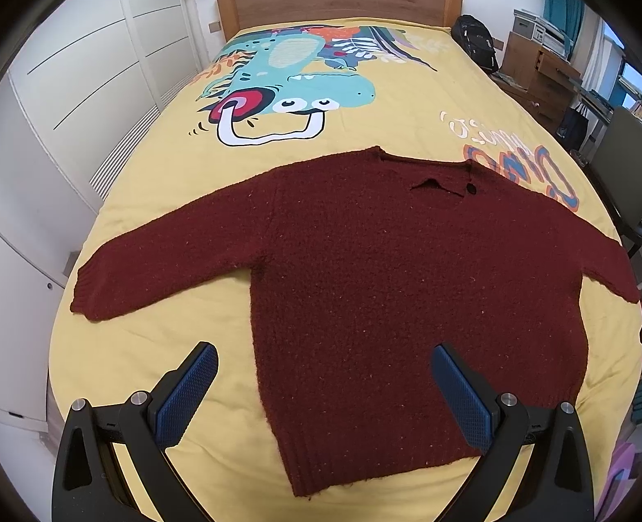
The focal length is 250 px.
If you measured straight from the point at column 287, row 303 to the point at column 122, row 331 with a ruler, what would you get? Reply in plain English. Between the point at column 287, row 303 and the point at column 122, row 331, the distance is 27 centimeters.
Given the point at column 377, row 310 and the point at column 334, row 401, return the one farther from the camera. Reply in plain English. Measured from the camera, the farther of the point at column 377, row 310 and the point at column 334, row 401 is the point at column 377, row 310.
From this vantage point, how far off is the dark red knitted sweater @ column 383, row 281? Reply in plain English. The z-distance from the camera to the dark red knitted sweater @ column 383, row 281 is 29 centimeters.
